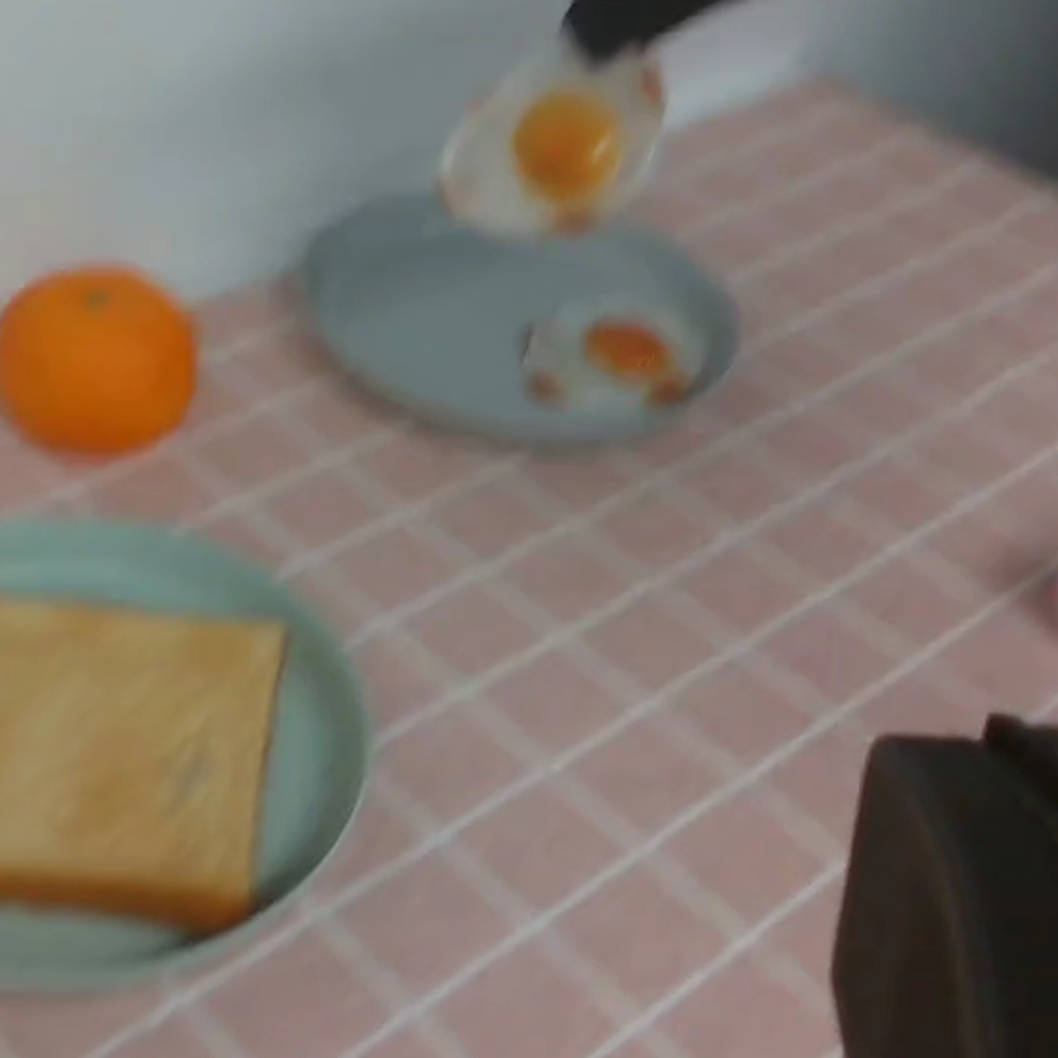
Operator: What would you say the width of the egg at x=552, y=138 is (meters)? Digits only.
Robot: 0.069
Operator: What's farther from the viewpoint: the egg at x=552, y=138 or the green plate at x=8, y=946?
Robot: egg
